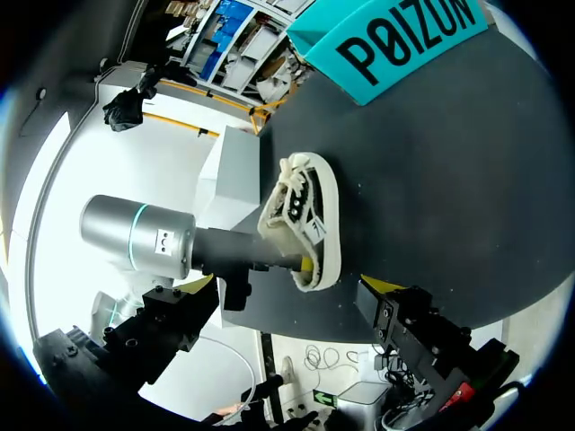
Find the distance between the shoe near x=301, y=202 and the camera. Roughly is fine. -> 30 centimeters
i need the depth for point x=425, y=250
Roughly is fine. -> 19 centimeters
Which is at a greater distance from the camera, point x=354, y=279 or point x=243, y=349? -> point x=243, y=349
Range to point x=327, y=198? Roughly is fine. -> 31 centimeters
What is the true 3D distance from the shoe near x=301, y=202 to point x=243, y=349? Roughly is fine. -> 179 centimeters
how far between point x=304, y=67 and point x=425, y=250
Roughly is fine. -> 177 centimeters
